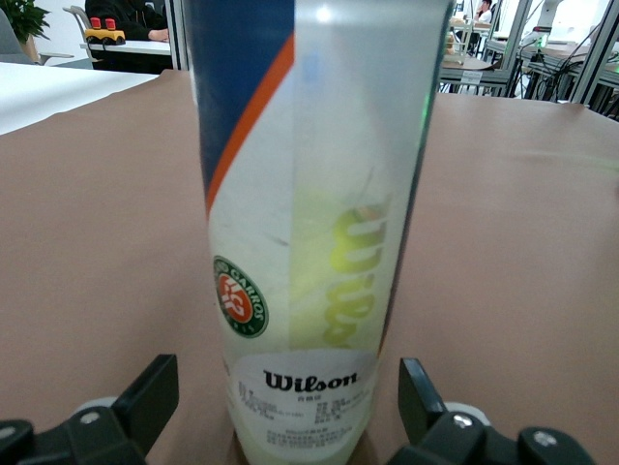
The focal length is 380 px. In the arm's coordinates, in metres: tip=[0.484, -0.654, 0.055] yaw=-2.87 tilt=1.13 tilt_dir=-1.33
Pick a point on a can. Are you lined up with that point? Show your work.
Can: at (309, 223)
Where the gripper would land if lowered straight down: (287, 455)
Gap right in the image ≈ 0.005 m
Gap up in the image ≈ -0.022 m (measured parallel to the ground, though from here the point appears above the landing spot)
Image right, in the arm's axes = (cos(yaw), sin(yaw)) = (cos(-2.87), sin(-2.87)) = (-0.963, -0.268)
Image up, in the arm's axes = (-sin(yaw), cos(yaw)) = (0.268, -0.963)
Move = gap right × image right + gap up × image up = 0.005 × (-0.963, -0.268) + (-0.022) × (0.268, -0.963) = (-0.011, 0.020) m
Goal = tip + move = (0.484, -0.654) + (-0.011, 0.020) = (0.473, -0.634) m
Distance to move = √((-0.011)² + 0.020²) = 0.023 m
Lined up (within 0.02 m)? 0.023 ≥ 0.02, so no
